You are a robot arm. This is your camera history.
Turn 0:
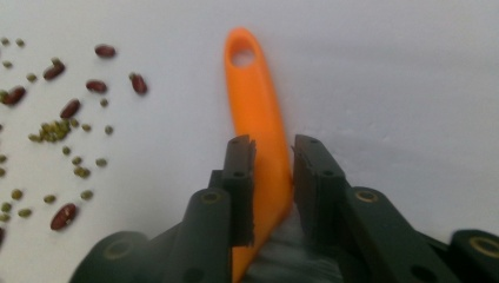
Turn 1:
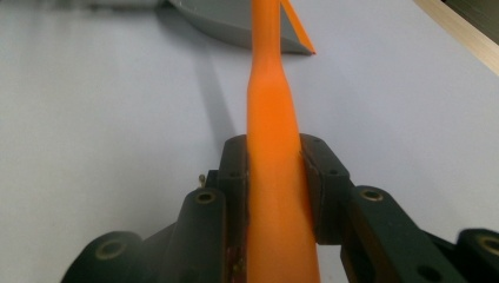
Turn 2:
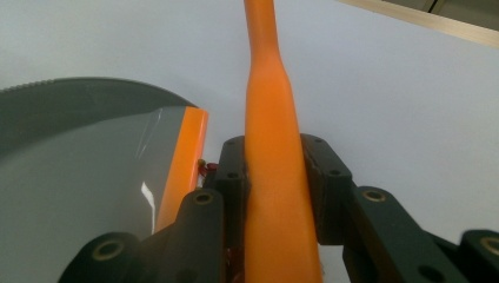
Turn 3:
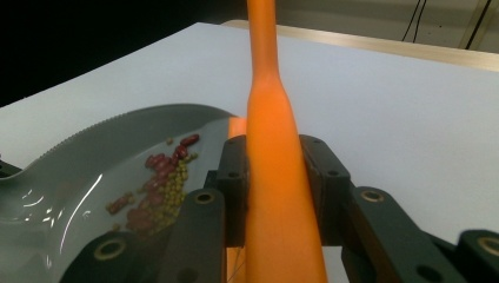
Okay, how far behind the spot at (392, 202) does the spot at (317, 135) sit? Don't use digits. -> One hundred sixty-one millimetres
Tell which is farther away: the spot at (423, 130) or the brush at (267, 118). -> The spot at (423, 130)
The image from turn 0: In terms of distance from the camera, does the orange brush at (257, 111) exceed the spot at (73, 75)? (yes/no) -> No
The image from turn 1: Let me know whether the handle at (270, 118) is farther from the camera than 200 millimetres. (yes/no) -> No
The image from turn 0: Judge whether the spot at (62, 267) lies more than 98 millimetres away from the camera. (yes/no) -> Yes
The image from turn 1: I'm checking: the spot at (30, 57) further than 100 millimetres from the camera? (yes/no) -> Yes
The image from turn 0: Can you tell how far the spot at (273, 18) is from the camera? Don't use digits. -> One hundred sixty-seven millimetres
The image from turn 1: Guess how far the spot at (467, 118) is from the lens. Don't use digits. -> Two hundred twenty-six millimetres
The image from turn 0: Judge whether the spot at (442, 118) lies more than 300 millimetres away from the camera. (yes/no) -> No
